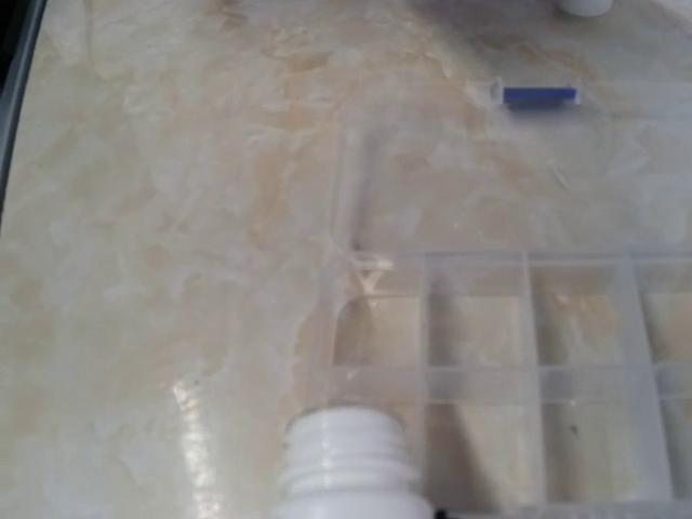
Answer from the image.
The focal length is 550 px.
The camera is 129 mm above the tabletop.
